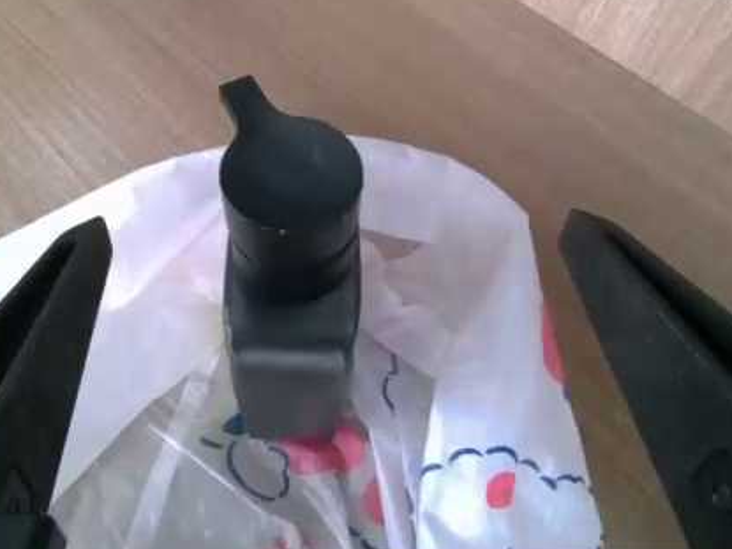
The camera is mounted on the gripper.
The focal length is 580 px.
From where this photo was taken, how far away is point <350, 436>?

Around 21.8 cm

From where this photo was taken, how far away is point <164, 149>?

Around 28.2 cm

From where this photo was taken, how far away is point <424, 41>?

Around 33.7 cm

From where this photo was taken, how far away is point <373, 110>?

Around 30.8 cm

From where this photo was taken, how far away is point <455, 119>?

Around 31.2 cm

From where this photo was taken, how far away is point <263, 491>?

Around 21.2 cm

